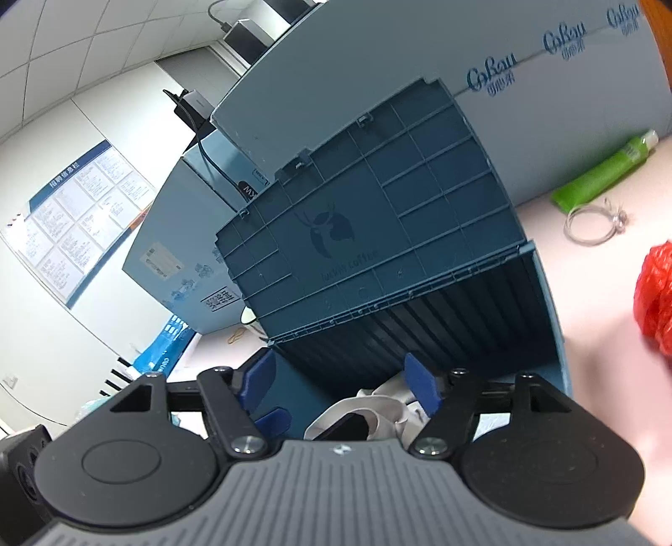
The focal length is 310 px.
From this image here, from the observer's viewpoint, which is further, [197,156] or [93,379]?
[93,379]

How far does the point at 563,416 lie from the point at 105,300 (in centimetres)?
215.8

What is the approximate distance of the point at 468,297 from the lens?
0.162 metres

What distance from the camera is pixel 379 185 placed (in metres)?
0.159

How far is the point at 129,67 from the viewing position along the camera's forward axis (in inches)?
77.57

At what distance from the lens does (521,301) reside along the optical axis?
6.01 inches

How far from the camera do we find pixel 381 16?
0.187 m

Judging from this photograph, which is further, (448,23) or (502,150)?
(502,150)

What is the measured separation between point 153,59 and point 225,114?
11.101 feet

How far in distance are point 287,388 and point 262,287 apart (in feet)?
0.279

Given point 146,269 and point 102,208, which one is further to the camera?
point 102,208

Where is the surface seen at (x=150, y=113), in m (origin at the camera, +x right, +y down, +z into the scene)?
(-1.685, -1.478, 2.133)

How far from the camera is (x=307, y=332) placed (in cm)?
22.1

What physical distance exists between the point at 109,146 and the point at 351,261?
2.602 m

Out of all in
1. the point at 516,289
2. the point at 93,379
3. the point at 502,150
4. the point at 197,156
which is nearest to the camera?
the point at 516,289

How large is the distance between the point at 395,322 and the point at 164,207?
38.4cm

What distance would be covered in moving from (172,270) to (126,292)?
5.206 feet

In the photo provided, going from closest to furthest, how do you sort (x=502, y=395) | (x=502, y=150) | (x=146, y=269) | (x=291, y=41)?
(x=502, y=395)
(x=291, y=41)
(x=502, y=150)
(x=146, y=269)

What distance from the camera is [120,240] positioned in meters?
1.743

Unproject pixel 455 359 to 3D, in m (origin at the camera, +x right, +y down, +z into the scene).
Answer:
(0.082, 0.057, 0.204)

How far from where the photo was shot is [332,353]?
23.1 cm

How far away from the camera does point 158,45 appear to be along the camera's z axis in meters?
2.057

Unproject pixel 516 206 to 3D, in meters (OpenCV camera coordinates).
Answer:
(0.184, -0.074, 0.281)
